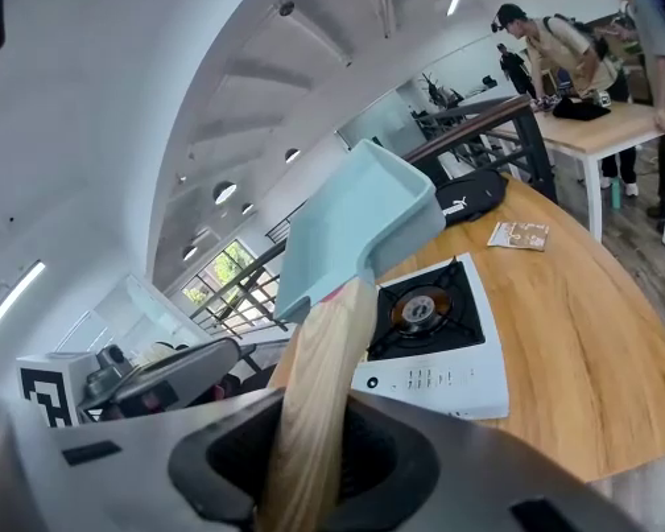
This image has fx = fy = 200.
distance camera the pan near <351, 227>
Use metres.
It's 0.20 metres away.
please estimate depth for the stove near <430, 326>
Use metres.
It's 0.34 metres away.
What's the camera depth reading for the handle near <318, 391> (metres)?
Maybe 0.08 metres.
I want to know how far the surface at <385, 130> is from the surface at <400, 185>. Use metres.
Close to 6.42 metres.
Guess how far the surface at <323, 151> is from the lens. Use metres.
Depth: 5.60 metres.
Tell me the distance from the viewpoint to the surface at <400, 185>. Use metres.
Looks like 0.17 metres.
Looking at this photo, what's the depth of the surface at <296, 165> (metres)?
Looks like 5.94 metres.
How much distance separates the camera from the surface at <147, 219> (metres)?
Roughly 1.69 metres.
